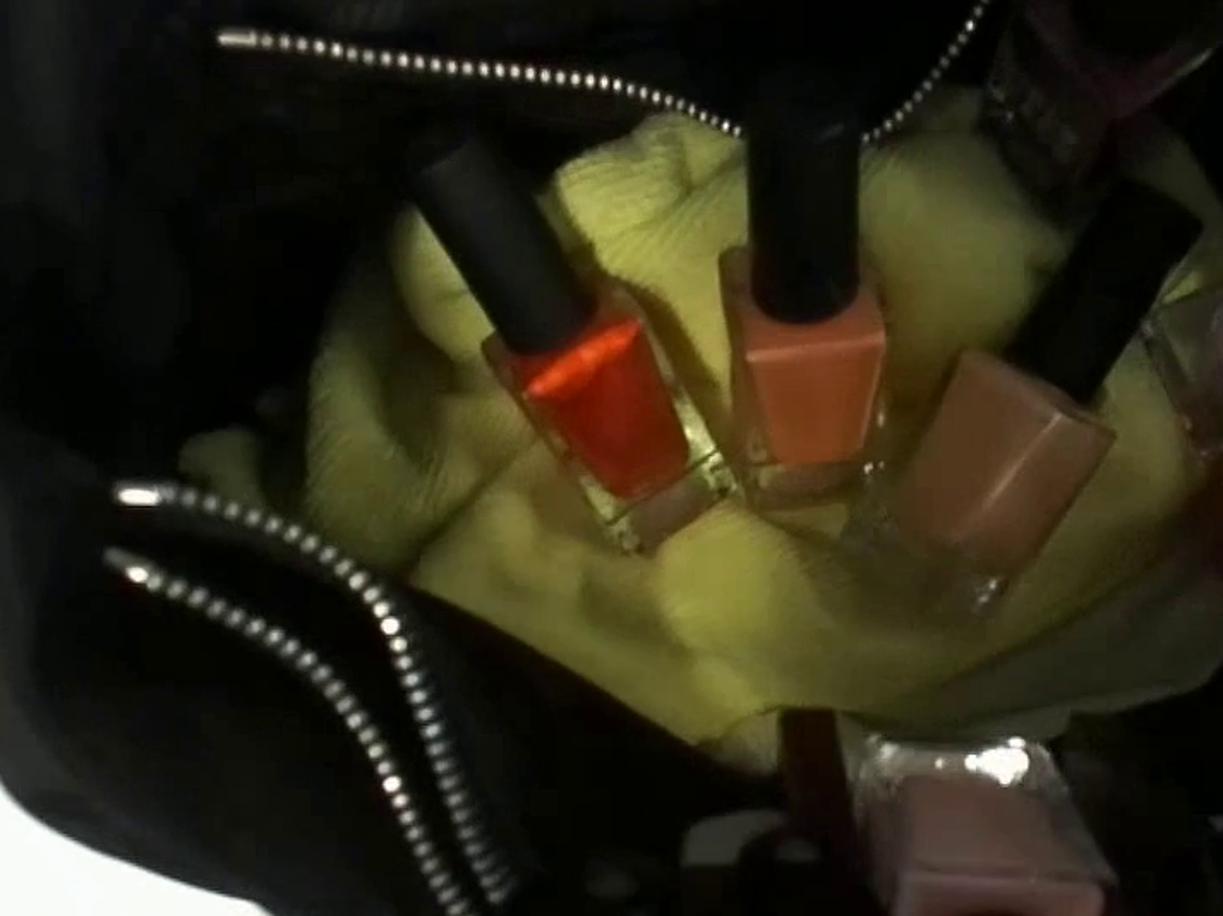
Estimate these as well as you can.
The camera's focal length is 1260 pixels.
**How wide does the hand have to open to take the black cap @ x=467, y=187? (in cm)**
1.6 centimeters.

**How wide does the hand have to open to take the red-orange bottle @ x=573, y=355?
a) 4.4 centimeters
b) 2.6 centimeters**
b

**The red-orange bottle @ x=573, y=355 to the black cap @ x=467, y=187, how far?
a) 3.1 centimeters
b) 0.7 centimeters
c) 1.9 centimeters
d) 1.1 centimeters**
a

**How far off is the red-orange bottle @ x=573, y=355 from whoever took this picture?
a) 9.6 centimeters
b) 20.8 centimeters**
b

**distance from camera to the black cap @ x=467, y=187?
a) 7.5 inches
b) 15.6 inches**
a

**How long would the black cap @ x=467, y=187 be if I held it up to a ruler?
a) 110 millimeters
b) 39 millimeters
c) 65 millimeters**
b

